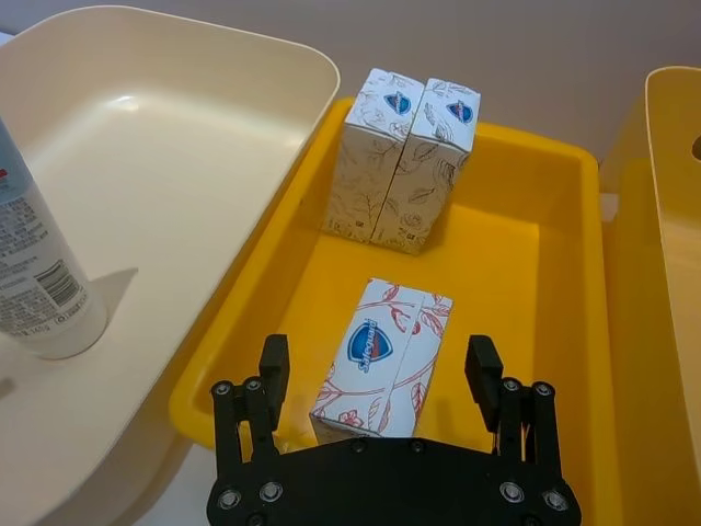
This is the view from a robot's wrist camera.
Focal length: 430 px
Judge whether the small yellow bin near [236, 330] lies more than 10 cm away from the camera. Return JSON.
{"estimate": true}
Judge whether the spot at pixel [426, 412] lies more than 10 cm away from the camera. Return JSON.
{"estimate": true}
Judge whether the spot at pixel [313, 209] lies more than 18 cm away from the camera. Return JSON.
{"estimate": true}
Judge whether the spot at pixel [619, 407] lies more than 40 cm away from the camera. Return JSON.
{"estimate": false}
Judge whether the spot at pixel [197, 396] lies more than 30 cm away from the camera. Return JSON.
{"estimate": false}
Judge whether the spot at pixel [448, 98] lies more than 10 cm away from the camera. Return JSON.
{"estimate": true}
